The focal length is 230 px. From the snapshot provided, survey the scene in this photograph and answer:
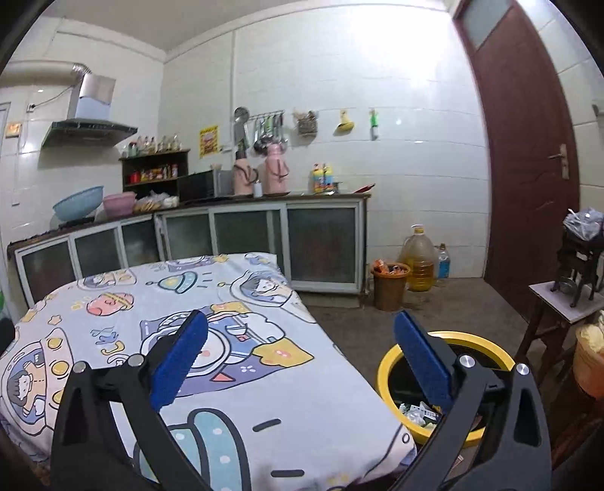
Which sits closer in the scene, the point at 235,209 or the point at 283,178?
the point at 235,209

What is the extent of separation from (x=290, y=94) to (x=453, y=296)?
2171 mm

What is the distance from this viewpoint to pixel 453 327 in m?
1.11

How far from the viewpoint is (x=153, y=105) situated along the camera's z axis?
2069 millimetres

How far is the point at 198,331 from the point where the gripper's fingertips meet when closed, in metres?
0.06

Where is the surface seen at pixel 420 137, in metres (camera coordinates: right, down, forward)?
(0.984, -0.901, 1.602)

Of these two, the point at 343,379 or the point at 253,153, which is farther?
the point at 253,153

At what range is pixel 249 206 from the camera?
1.51 meters

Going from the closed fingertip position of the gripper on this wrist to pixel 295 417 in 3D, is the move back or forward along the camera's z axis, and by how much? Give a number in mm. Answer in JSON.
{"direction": "forward", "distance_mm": 71}

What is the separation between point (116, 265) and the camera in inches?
55.80

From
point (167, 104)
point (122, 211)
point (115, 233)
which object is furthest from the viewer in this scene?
point (167, 104)

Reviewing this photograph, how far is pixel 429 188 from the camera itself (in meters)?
1.69

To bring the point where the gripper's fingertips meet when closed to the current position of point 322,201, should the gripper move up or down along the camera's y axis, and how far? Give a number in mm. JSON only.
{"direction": "up", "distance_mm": 301}

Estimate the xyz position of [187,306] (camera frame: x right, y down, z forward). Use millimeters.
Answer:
(-266, 140, 477)

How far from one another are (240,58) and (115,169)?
1.76m

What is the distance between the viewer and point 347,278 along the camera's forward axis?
1.48 metres

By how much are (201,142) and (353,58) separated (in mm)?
1730

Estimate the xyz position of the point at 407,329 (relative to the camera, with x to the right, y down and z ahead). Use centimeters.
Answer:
(4.9, 3.9, 9.6)

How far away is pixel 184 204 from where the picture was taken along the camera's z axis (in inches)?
73.98

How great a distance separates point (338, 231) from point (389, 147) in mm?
911

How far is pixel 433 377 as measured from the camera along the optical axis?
67 millimetres

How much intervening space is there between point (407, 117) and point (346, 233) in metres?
1.19

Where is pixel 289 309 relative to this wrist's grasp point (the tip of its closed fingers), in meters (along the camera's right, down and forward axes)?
(-0.028, 0.097, 0.340)

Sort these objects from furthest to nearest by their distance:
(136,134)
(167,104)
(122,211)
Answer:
1. (167,104)
2. (136,134)
3. (122,211)

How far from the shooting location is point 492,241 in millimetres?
1520

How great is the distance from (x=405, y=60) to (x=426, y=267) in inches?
72.67

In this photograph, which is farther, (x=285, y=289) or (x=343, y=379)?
(x=285, y=289)
